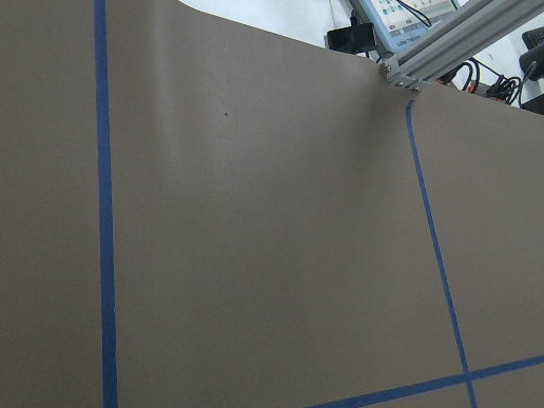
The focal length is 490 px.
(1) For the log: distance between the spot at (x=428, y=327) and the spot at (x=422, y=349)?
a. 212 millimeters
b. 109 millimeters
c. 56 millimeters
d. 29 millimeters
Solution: d.
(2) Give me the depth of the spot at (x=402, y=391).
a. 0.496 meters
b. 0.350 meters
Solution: a.
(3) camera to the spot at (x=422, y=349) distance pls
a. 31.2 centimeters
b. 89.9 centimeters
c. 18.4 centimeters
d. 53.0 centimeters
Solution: d.
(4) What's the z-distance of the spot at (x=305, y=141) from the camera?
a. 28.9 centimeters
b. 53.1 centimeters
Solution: b.
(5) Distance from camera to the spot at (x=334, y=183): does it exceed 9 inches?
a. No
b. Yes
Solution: b.
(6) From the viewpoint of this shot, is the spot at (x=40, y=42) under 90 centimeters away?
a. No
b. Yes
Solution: b.
